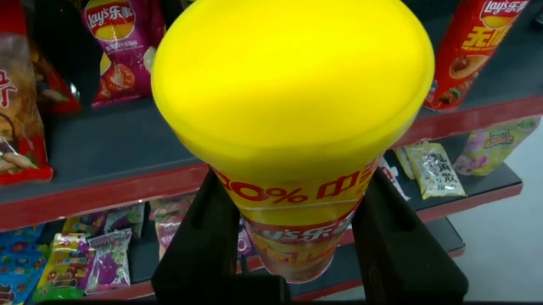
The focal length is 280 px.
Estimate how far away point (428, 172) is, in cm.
84.5
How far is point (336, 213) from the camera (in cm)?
7.7
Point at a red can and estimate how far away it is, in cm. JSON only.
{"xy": [485, 17], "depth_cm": 34.6}
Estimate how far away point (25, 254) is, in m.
0.720
